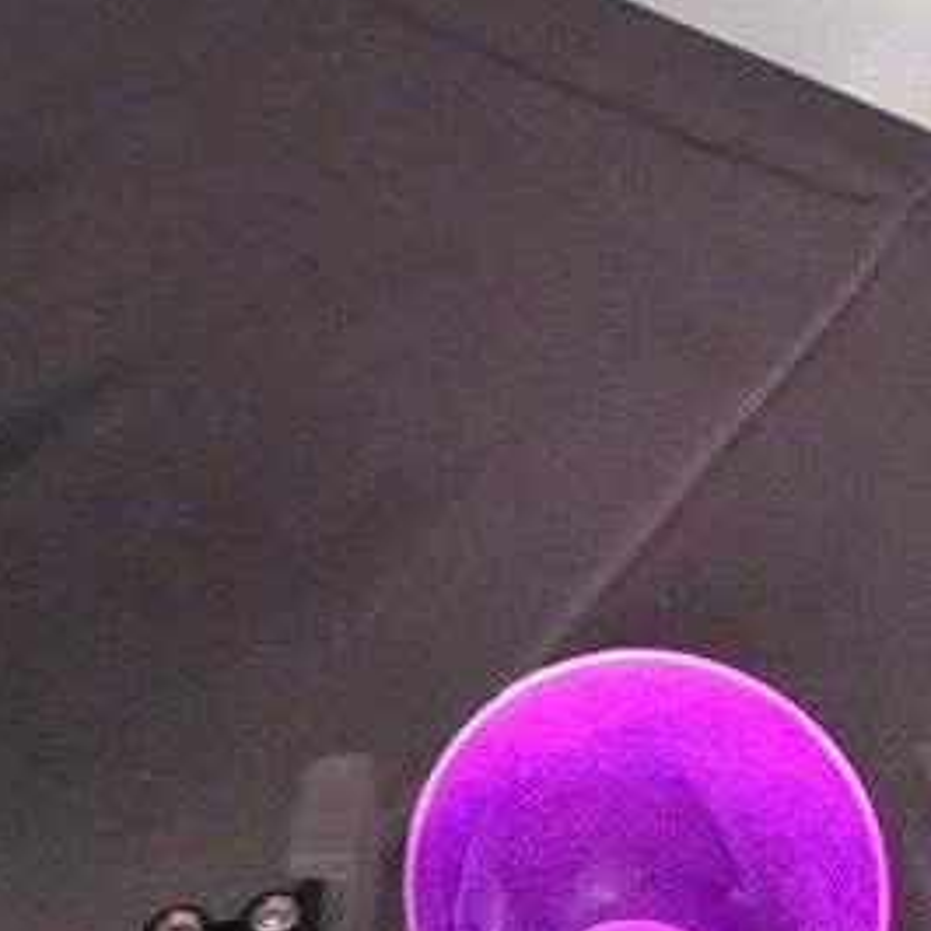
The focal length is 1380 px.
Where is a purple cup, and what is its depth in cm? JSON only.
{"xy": [649, 894], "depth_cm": 25.8}
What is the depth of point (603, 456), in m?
0.36
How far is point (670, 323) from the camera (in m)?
0.39
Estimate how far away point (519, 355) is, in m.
0.39
